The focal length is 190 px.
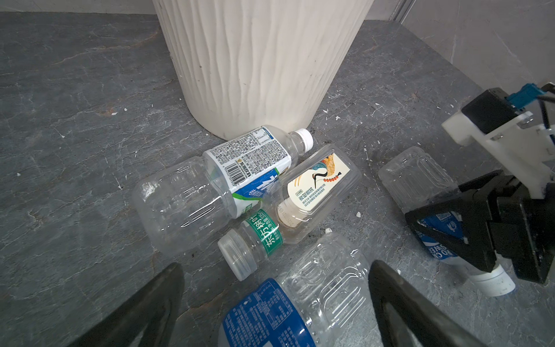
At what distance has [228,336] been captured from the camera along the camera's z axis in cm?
13.0

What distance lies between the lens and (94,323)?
0.160 meters

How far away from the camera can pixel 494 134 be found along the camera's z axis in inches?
6.82

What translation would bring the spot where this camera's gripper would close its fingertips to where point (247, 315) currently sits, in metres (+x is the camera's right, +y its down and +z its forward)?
(-0.020, 0.048, 0.042)

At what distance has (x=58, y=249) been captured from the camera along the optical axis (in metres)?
0.180

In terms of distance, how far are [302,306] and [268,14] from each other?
0.200 metres

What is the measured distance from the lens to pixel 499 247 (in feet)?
0.557

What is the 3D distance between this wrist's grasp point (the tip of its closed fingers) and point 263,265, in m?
0.121

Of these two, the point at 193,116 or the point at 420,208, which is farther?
the point at 193,116

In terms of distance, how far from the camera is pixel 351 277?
0.158 m

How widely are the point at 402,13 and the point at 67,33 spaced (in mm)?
935

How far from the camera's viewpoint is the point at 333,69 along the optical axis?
0.222 m

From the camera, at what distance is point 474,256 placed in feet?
0.607

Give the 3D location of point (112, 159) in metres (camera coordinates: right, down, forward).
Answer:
(-0.198, -0.006, 0.234)

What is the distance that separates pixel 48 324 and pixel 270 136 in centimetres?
23.6

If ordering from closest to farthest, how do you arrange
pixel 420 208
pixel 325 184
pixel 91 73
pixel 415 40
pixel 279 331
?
1. pixel 279 331
2. pixel 325 184
3. pixel 420 208
4. pixel 91 73
5. pixel 415 40

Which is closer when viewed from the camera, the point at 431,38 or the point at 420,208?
the point at 420,208

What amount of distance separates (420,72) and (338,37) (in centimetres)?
47.4

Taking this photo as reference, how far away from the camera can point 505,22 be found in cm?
50.3

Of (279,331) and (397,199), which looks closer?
(279,331)

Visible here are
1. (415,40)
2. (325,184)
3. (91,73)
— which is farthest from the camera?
(415,40)

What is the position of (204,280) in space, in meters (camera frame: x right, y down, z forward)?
(-0.071, 0.105, 0.188)

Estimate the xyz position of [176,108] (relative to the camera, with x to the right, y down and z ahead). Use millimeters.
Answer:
(-152, -78, 292)

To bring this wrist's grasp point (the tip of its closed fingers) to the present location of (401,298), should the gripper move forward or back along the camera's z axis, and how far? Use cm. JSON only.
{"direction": "back", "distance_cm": 2.2}

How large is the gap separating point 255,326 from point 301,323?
0.102 feet

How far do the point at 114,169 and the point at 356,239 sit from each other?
299 millimetres

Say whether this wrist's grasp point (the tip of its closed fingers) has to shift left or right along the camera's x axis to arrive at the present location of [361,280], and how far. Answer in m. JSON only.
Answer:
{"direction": "right", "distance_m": 0.069}
